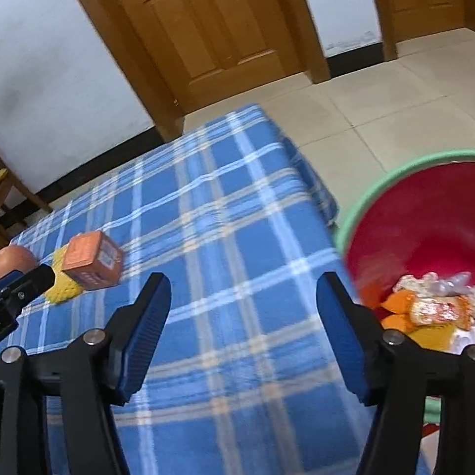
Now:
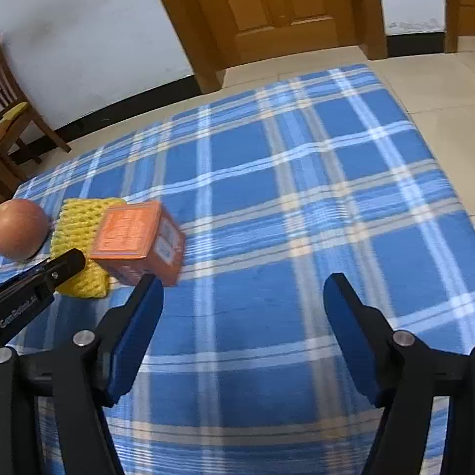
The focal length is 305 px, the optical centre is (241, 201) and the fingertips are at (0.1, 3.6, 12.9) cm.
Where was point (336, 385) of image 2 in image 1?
[211, 329]
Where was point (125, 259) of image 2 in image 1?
[80, 266]
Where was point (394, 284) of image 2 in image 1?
[248, 259]
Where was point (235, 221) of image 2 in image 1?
[153, 237]
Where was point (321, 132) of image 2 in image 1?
[212, 165]
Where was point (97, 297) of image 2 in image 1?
[65, 301]
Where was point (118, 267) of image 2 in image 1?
[79, 274]
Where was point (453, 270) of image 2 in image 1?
[292, 243]
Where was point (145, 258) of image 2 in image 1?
[92, 264]
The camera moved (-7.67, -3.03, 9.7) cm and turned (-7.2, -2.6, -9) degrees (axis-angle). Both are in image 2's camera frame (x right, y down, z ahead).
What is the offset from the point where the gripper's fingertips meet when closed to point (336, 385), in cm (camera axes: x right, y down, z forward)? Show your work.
Match in image 1: (211, 329)
Lens distortion: too large to triangulate
Depth by eye ≈ 13.3 cm
Right of the camera ≈ 5.0 cm
Down from the camera ≈ 9.7 cm
From the fingertips = (right, down, depth) − fingertips = (5.0, 9.7, 13.3) − (0.1, 3.6, 12.9) = (4.9, 6.1, 0.4) cm
Would closing now pinch that exact spot? no
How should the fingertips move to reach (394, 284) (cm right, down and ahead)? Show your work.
Match in image 1: (248, 259)
Lens distortion: too large to triangulate
Depth by eye ≈ 15.5 cm
Right of the camera ≈ 8.8 cm
Down from the camera ≈ 4.8 cm
From the fingertips = (right, down, depth) − fingertips = (8.8, 4.8, 15.5) − (0.1, 3.6, 12.9) = (8.7, 1.2, 2.6) cm
Would closing now pinch that exact spot? no
